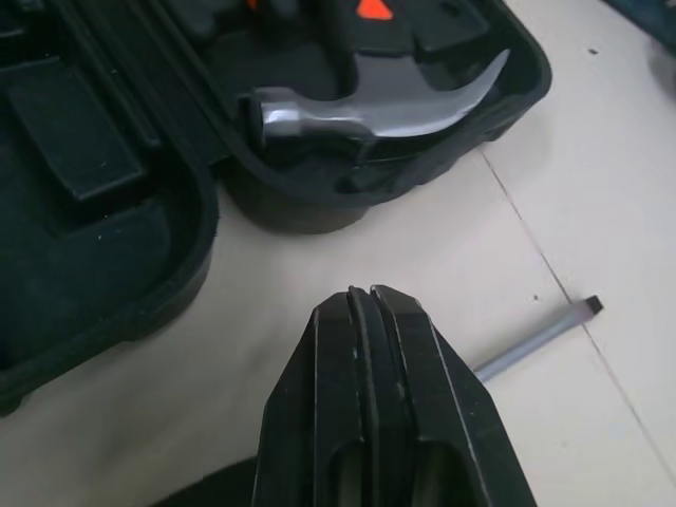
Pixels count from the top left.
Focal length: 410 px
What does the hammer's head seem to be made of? It seems to be made of shiny metal, probably steel.
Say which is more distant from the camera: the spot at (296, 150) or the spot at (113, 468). the spot at (296, 150)
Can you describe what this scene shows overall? An open dark case lies on a pale floor, with a claw hammer head visible inside it. A slim metal shaft with a dark flat tip lies on the floor nearby, partly hidden behind the black gripper. Thin lines run across the floor on the right.
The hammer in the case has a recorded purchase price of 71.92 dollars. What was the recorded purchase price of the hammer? 71.92 dollars
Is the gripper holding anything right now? No, the gripper's jaws look closed with nothing visible between them.
